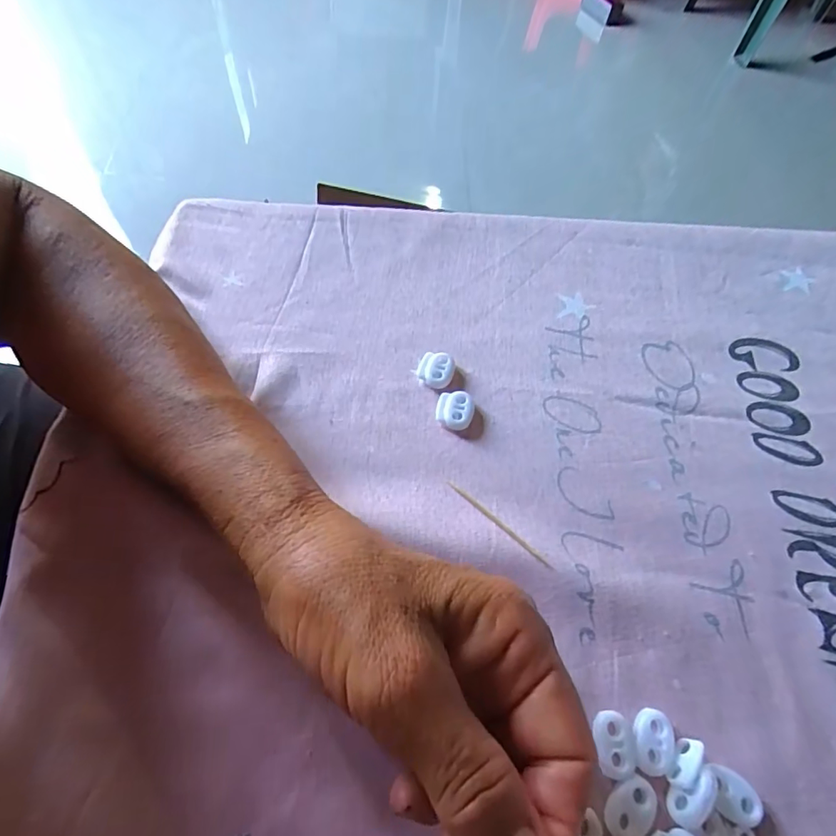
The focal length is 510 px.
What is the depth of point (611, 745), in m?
0.196
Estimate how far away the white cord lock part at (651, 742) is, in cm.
19.9
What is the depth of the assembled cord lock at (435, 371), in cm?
28.0
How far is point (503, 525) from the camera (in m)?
0.238
